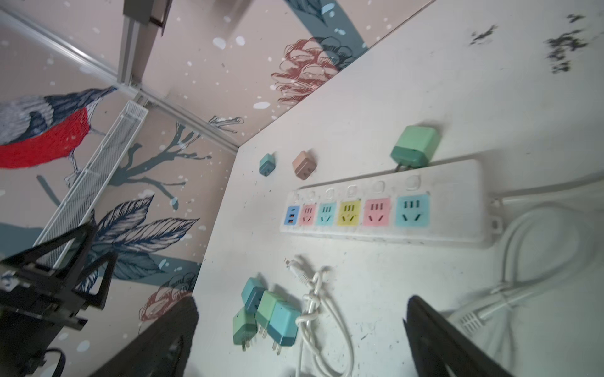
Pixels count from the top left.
Prompt: Before grasping, the arm should get the power strip into the image centre. Should the camera yaw left or right?
Response: right

Prompt: Scanning the photo from its left edge to its right, does the centre come before or after the power strip?
Response: before

Prompt: Is the green plug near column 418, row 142 less or more of a hazard to an arm working on the right side of the view than to one on the left?
Response: more

Prompt: Would you agree or disagree that, from the camera's view, the green plug is not on the gripper's right?
Response: disagree

